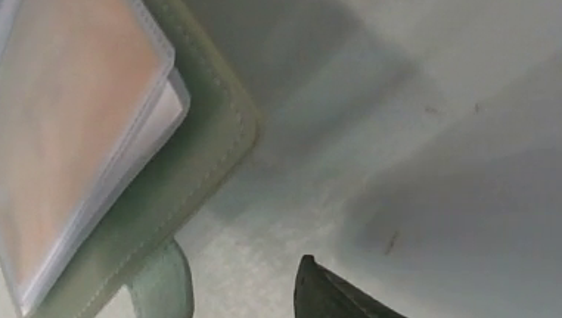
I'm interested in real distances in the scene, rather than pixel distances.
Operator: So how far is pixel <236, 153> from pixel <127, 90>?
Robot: 2.7 cm
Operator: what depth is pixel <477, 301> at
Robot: 15.2 cm
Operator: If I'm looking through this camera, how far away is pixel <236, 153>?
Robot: 12.4 cm
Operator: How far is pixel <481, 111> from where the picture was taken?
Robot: 13.8 cm
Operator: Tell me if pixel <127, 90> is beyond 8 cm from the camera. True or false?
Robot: True
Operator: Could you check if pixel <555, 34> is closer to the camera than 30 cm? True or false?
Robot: True
